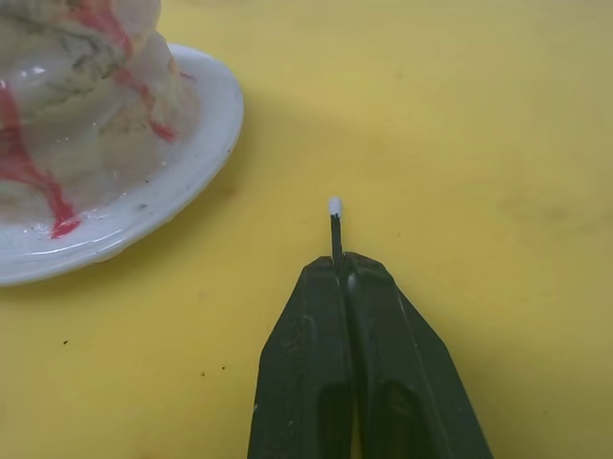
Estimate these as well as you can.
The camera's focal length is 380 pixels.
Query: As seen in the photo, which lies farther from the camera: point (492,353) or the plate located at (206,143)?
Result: the plate located at (206,143)
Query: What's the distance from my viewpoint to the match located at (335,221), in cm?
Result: 11.1 cm
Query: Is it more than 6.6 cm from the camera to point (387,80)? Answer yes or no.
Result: yes
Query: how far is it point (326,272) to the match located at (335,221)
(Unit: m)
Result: 0.028 m
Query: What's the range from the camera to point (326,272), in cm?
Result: 8.5 cm
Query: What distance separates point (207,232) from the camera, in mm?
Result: 118 mm
